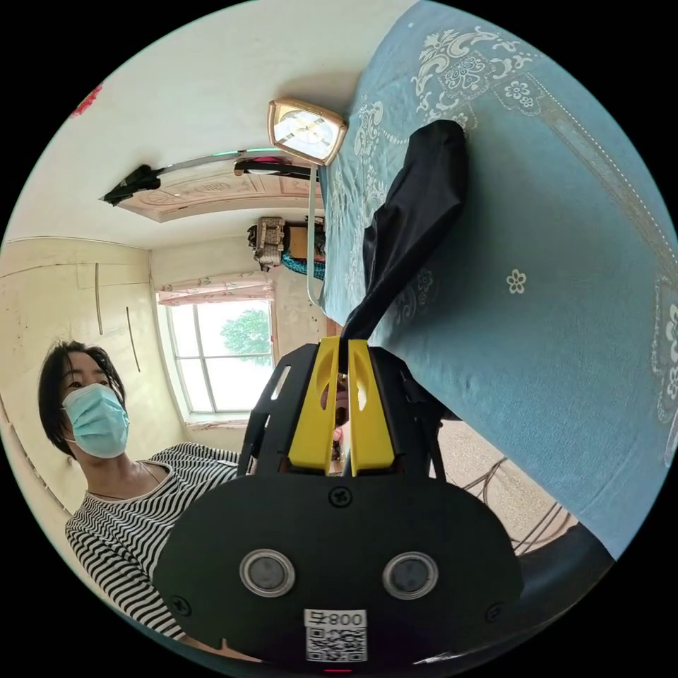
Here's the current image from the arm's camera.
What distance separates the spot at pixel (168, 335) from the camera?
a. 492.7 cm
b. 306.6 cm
b
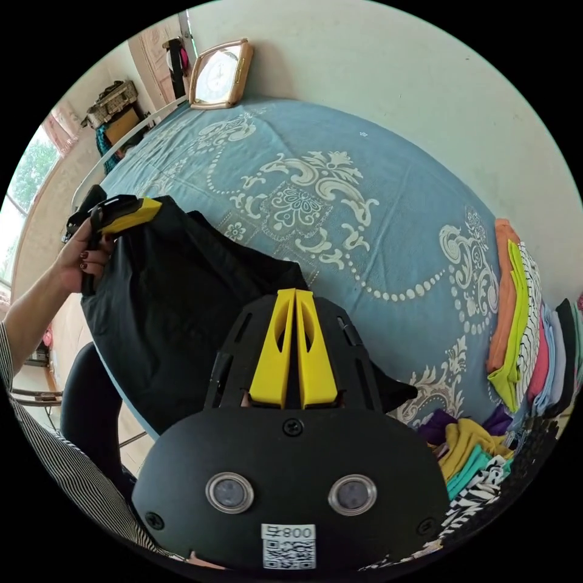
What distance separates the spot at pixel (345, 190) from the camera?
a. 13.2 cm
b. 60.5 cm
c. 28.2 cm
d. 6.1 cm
c
